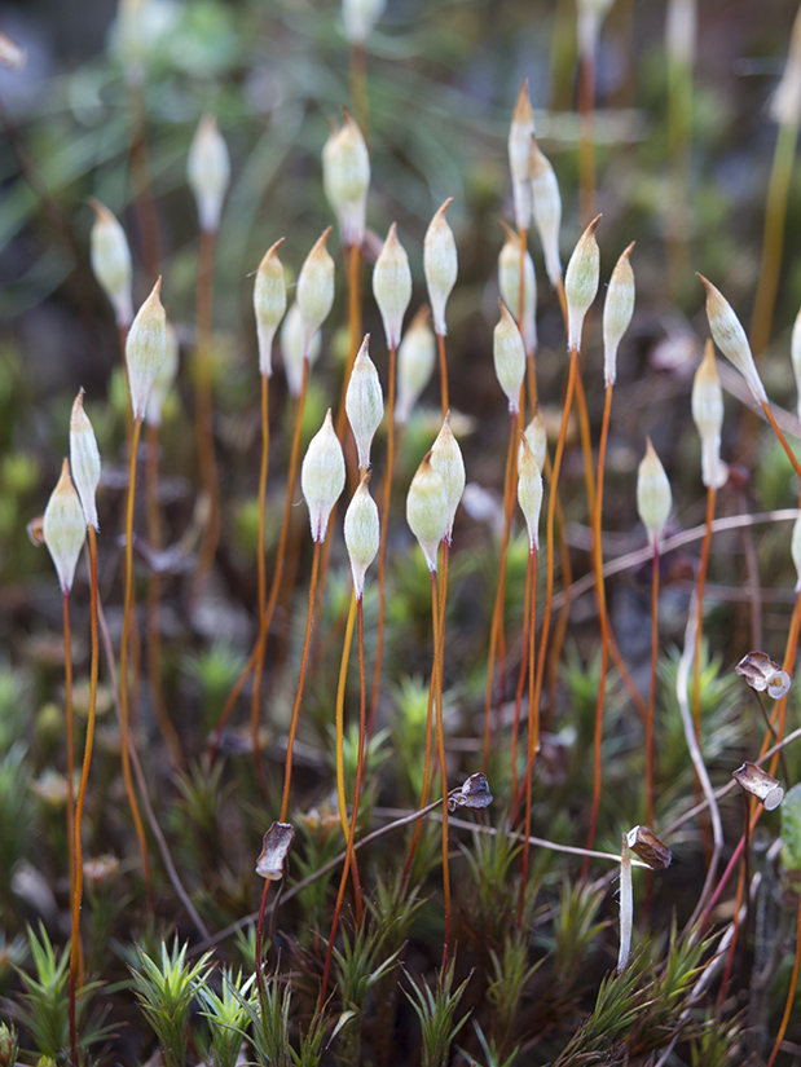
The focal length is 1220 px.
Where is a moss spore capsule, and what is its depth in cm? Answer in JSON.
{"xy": [522, 157], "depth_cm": 6.8}
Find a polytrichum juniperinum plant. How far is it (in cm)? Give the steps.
Location: (610, 374)
Edges: (584, 871), (630, 245)
Span in the image = √((630 - 584)² + (871 - 245)²) = 628 px
Actual span ≈ 3.2 cm
Depth = focal length · actual span / span in the image = 1220 · 3.2 / 628 = 6.2 cm
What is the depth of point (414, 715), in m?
0.077
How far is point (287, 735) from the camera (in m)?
0.080
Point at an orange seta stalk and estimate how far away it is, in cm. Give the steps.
Location: (123, 661)
Edges: (135, 420), (150, 909)
Span in the image = √((150 - 135)² + (909 - 420)²) = 489 px
Actual span ≈ 2.7 cm
Depth = focal length · actual span / span in the image = 1220 · 2.7 / 489 = 6.7 cm
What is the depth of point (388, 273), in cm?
6.4
